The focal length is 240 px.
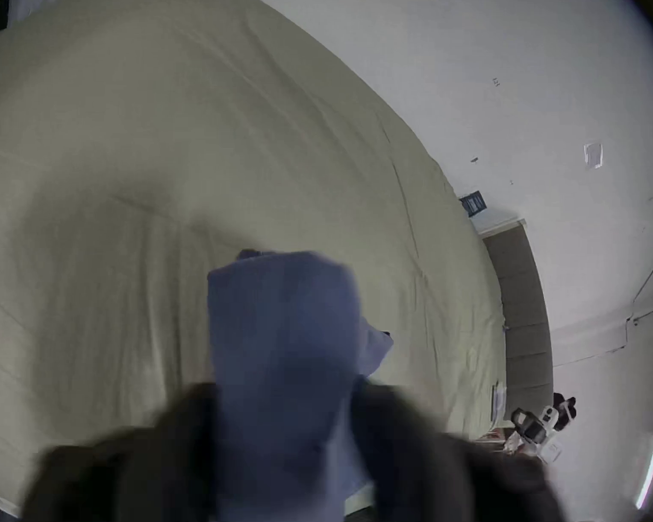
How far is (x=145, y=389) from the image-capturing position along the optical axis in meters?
0.11

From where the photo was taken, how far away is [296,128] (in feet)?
0.96

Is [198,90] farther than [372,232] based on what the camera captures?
No

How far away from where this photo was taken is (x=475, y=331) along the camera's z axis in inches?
26.56

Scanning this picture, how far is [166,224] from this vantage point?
5.99 inches

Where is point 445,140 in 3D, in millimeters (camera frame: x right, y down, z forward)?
(569, -567, 978)

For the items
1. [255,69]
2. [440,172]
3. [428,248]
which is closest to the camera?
[255,69]

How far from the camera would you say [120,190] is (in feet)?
0.43

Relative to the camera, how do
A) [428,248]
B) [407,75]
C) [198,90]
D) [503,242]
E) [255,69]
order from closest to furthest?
1. [198,90]
2. [255,69]
3. [428,248]
4. [407,75]
5. [503,242]

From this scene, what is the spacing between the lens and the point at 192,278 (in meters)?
0.16

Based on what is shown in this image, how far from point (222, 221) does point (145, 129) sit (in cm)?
11.5

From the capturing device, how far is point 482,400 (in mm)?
657

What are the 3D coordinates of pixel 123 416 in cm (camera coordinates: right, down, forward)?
(-12.2, 9.5, 9.0)

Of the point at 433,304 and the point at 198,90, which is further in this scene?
the point at 433,304

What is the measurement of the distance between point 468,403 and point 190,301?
72.8 cm

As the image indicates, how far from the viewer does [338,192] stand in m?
0.31

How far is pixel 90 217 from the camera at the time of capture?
0.11 meters

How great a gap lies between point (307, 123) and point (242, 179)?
169mm

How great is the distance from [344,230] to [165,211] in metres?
0.20

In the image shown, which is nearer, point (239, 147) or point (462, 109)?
point (239, 147)

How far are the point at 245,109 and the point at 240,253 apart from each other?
7.35 inches

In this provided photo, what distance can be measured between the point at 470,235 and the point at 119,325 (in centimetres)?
123.7

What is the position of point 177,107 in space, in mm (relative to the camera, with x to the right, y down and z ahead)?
(-142, -157, 179)
